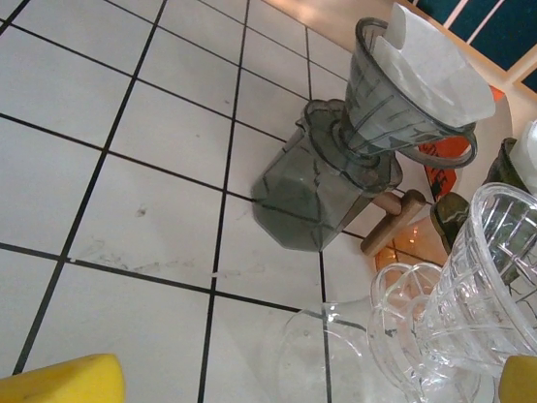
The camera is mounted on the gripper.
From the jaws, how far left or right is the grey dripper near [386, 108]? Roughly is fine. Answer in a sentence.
The horizontal offset in the image from the tool tip to the grey dripper near [386, 108] is 2in to the right.
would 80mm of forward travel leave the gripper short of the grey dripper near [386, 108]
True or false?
true
